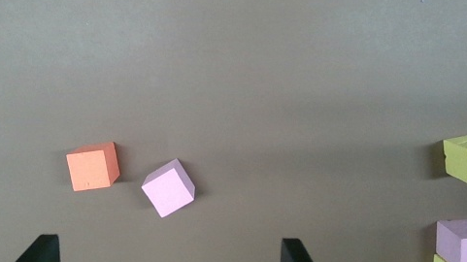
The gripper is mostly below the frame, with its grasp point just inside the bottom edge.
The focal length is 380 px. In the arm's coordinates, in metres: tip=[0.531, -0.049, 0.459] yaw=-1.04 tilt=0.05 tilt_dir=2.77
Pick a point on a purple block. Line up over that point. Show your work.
Purple block: pixel (168, 186)
Where the gripper would land: (198, 120)
Gap right in the image ~ -0.046 m
Gap up in the image ~ -0.094 m
Image right, in the arm's axes = (cos(yaw), sin(yaw)) = (cos(-1.04), sin(-1.04)) = (0.506, -0.862)
Image up, in the arm's axes = (-sin(yaw), cos(yaw)) = (0.862, 0.506)
Move = gap right * image right + gap up * image up = -0.046 * (0.506, -0.862) + (-0.094) * (0.862, 0.506) = (-0.104, -0.008) m
New position = tip + move = (0.531, -0.049) + (-0.104, -0.008) = (0.427, -0.057) m
Length of the move = sqrt((-0.104)**2 + (-0.008)**2) = 0.104 m
Already lined up (within 0.02 m)? 0.104 >= 0.02, so no
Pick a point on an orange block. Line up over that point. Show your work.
Orange block: pixel (92, 164)
Where the gripper would land: (198, 120)
Gap right in the image ~ -0.163 m
Gap up in the image ~ -0.059 m
Image right, in the arm's axes = (cos(yaw), sin(yaw)) = (cos(-1.04), sin(-1.04)) = (0.506, -0.862)
Image up, in the arm's axes = (-sin(yaw), cos(yaw)) = (0.862, 0.506)
Move = gap right * image right + gap up * image up = -0.163 * (0.506, -0.862) + (-0.059) * (0.862, 0.506) = (-0.133, 0.111) m
New position = tip + move = (0.531, -0.049) + (-0.133, 0.111) = (0.398, 0.062) m
Length of the move = sqrt((-0.133)**2 + 0.111**2) = 0.173 m
Already lined up (within 0.02 m)? 0.173 >= 0.02, so no
